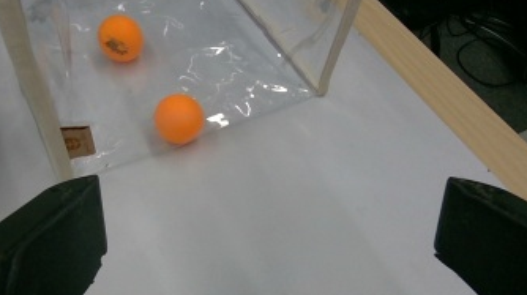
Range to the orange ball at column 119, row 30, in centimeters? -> The distance from the camera to the orange ball at column 119, row 30 is 30.8 centimeters.
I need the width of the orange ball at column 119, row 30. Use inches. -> A gripper closing on the orange ball at column 119, row 30 needs an opening of about 1.5 inches.
